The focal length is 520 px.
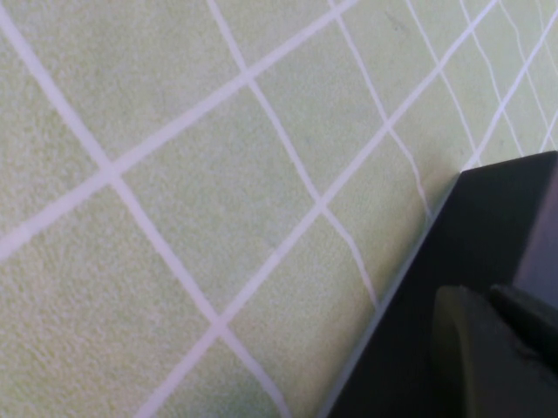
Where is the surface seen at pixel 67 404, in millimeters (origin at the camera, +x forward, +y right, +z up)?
(90, -35, -32)

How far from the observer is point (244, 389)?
116 mm

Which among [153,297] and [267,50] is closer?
[153,297]

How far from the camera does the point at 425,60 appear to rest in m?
0.198

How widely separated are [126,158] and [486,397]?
0.076 m

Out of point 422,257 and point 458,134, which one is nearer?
point 422,257

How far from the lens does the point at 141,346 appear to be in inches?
3.98

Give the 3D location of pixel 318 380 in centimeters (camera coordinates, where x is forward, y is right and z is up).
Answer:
(13.2, 1.1, -4.2)

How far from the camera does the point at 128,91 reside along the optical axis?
107 mm

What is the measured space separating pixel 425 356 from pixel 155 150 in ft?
0.262

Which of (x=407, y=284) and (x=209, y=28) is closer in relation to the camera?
(x=209, y=28)

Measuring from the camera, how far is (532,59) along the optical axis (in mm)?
284

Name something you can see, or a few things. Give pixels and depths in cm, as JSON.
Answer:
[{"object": "case", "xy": [471, 262], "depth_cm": 14.9}]

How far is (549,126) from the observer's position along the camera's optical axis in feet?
0.953

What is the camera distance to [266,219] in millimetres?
129

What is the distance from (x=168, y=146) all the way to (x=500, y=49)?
0.661ft

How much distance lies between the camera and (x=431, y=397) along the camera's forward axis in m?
0.116

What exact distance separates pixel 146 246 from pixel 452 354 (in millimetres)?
62
